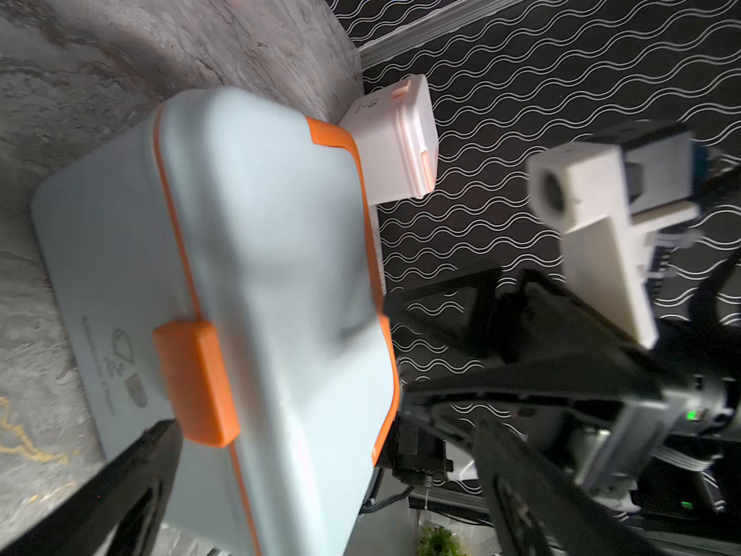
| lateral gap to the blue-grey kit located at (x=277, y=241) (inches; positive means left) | +0.9 |
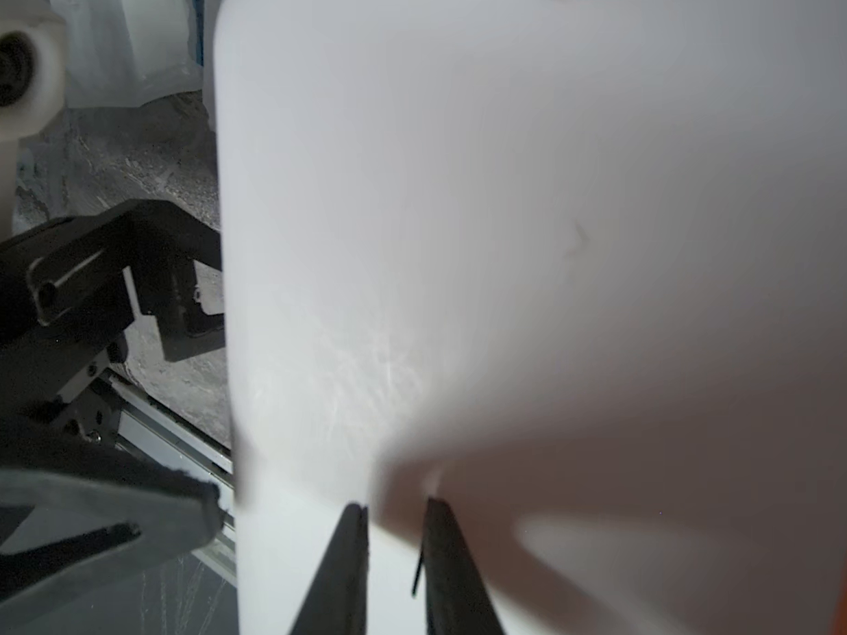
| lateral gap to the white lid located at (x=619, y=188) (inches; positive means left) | -1.3 |
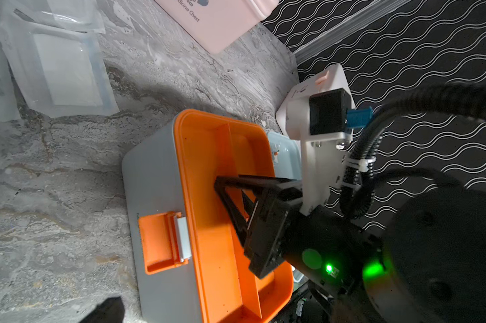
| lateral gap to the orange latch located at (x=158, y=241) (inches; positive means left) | +2.3 |
